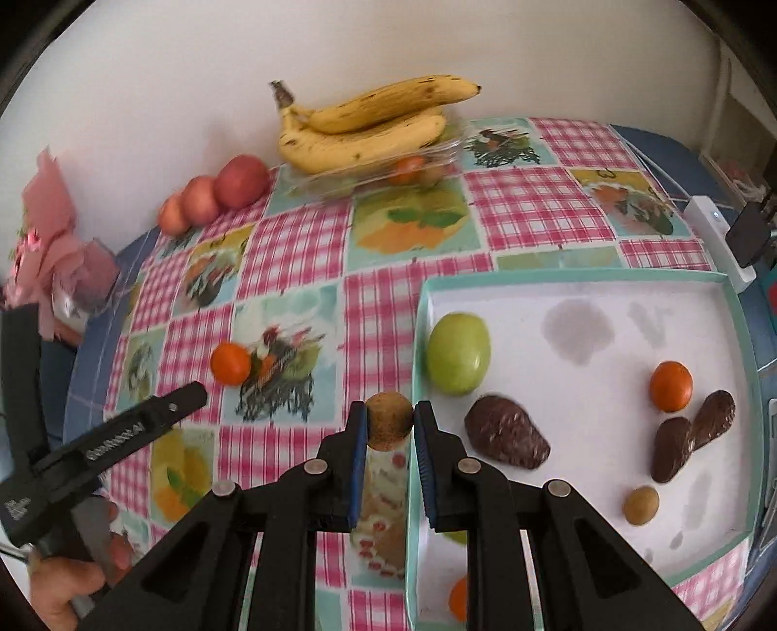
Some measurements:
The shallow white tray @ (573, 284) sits 18.1 cm from the camera.
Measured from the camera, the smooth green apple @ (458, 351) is 16.3 cm away.
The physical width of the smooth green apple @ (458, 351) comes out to 3.9 cm.
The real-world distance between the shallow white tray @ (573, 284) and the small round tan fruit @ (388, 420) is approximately 16.2 cm.
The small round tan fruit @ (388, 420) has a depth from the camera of 12.1 cm.
